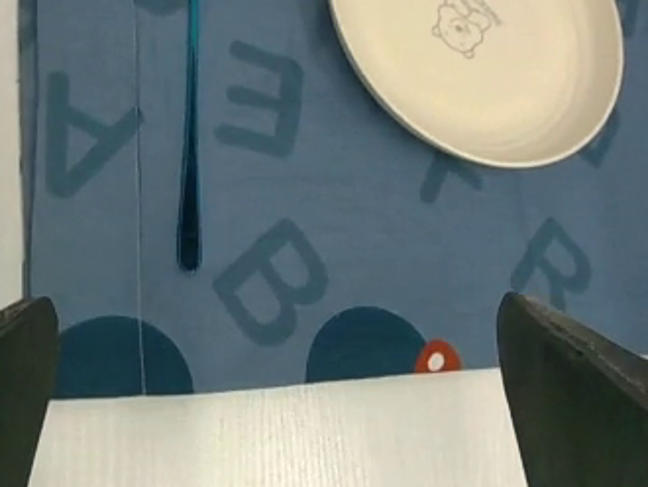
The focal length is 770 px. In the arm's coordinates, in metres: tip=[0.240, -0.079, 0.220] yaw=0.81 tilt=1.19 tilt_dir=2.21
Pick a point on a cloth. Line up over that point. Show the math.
Cloth: pixel (362, 254)
Where the gripper would land: (103, 387)
Offset right in the image ~ 0.128 m
Offset up in the image ~ 0.070 m
Image right, in the arm's axes = (cos(yaw), sin(yaw)) = (cos(0.81), sin(0.81)) = (0.689, 0.724)
Image up, in the arm's axes = (-sin(yaw), cos(yaw)) = (-0.724, 0.689)
Move = offset right * image right + offset up * image up = 0.128 * (0.689, 0.724) + 0.070 * (-0.724, 0.689) = (0.038, 0.141) m
Target = tip + move = (0.240, -0.079) + (0.038, 0.141) = (0.278, 0.062) m
Length of the move = sqrt(0.038**2 + 0.141**2) = 0.146 m
Already lined up (within 0.02 m)? 0.146 >= 0.02, so no
